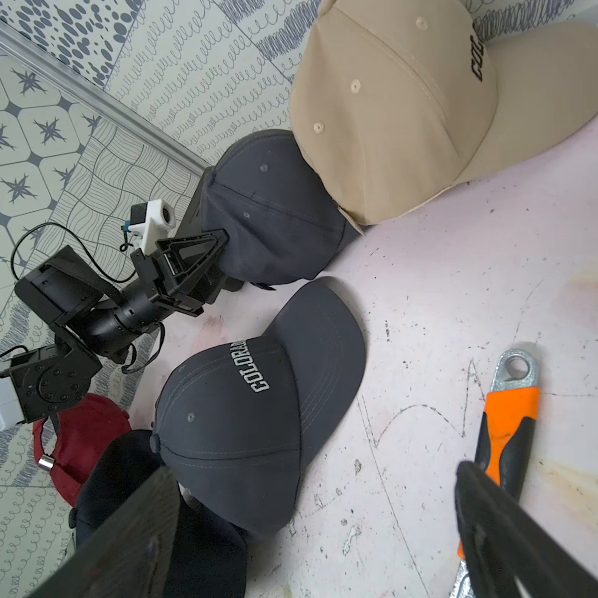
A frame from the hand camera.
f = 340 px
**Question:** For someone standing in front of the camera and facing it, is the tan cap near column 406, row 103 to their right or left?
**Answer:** Left

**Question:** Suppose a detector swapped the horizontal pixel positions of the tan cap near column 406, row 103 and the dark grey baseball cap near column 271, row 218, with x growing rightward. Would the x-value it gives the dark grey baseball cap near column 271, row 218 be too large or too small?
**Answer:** Too large

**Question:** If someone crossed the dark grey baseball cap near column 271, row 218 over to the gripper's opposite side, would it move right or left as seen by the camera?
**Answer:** Right

